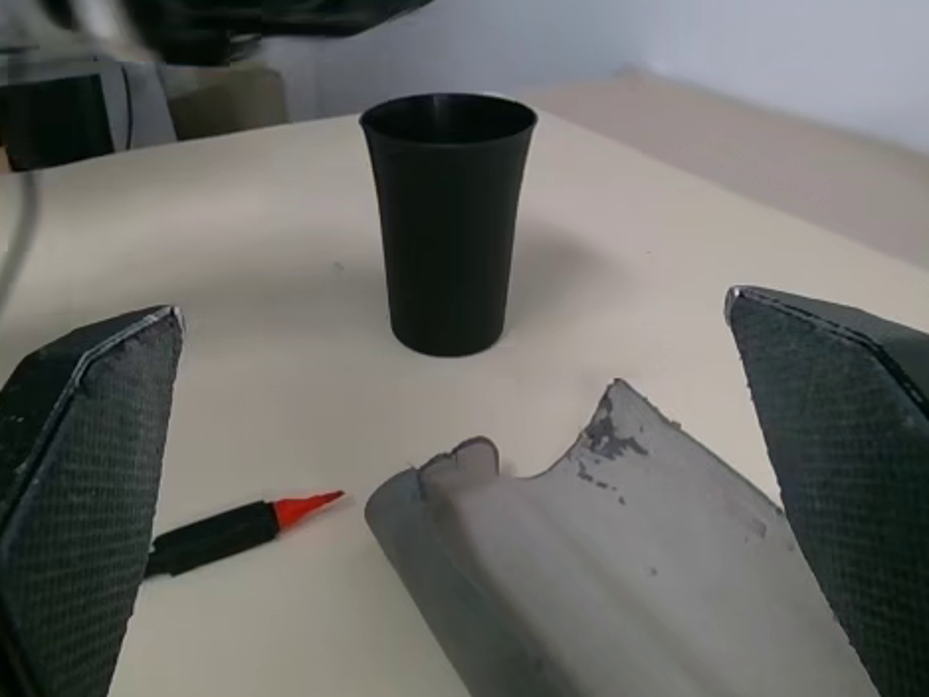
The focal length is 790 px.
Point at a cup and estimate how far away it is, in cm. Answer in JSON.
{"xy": [434, 218], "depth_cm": 34.1}
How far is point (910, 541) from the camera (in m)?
0.067
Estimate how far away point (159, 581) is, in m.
0.278
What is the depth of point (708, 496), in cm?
26.8
